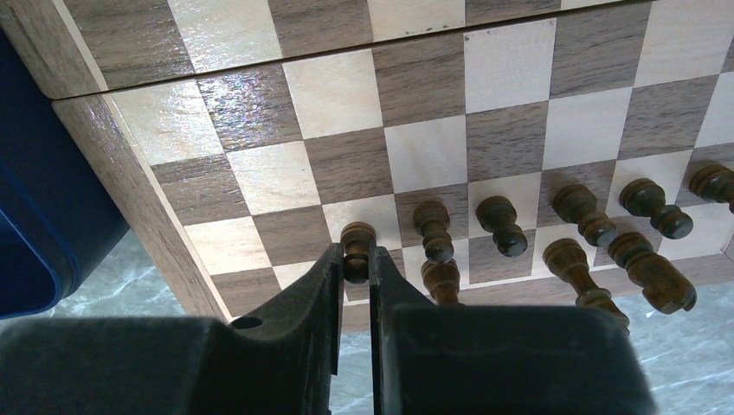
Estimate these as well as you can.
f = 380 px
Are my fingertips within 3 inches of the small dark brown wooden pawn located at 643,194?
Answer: Nope.
